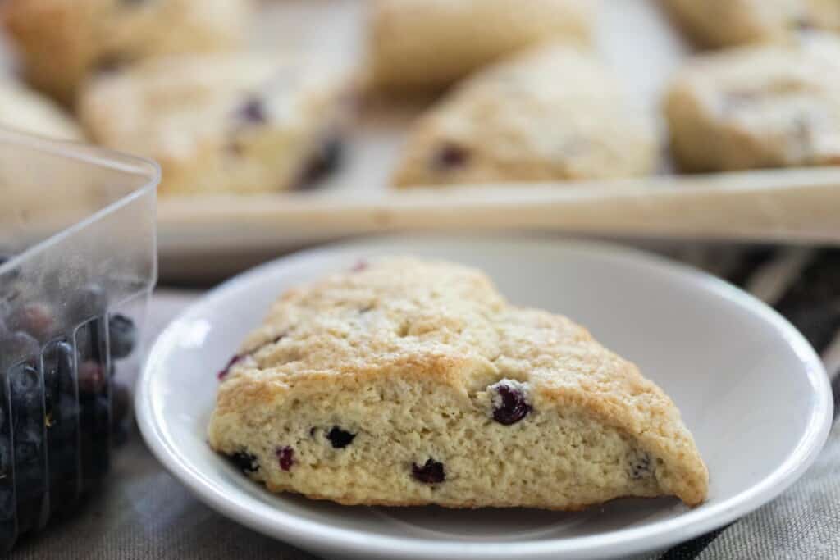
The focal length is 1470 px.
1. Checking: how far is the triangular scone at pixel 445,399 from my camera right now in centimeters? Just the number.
32.7
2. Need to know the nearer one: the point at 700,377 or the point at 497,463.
point at 497,463
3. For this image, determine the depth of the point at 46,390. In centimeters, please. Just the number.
33.1
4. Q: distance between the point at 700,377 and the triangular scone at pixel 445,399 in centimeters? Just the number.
8.6
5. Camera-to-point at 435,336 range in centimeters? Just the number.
34.2
